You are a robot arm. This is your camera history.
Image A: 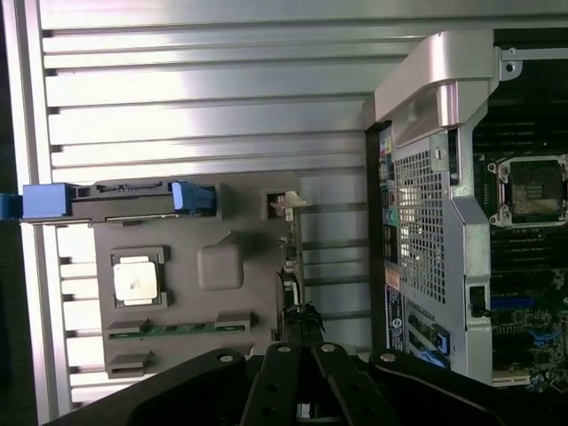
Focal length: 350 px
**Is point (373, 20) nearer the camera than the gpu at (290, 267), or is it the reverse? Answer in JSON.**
{"answer": "gpu at (290, 267)"}

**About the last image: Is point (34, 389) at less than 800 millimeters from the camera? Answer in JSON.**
{"answer": true}

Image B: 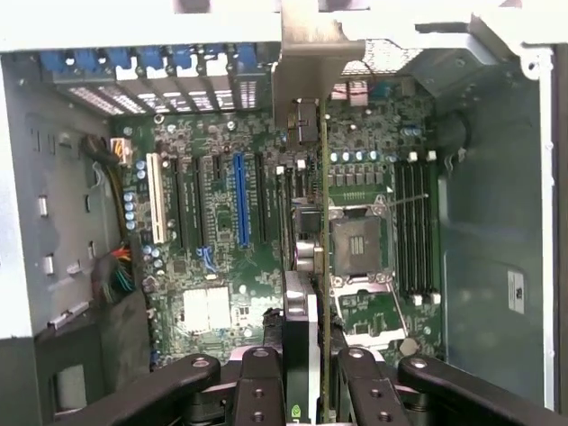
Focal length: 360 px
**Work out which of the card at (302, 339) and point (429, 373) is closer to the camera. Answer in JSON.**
{"answer": "point (429, 373)"}

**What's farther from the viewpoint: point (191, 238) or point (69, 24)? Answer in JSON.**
{"answer": "point (191, 238)"}

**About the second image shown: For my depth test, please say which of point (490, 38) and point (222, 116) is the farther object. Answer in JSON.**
{"answer": "point (222, 116)"}

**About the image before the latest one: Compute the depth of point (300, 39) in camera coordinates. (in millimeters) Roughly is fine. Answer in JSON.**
{"answer_mm": 366}

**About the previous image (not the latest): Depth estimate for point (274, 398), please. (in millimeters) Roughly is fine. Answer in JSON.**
{"answer_mm": 80}

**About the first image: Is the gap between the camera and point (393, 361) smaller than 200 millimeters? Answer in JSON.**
{"answer": true}

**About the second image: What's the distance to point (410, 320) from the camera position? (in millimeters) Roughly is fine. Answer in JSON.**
{"answer_mm": 377}

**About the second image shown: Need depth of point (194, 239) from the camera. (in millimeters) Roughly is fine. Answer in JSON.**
{"answer_mm": 353}

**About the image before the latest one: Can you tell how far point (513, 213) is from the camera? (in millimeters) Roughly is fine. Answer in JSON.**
{"answer_mm": 365}

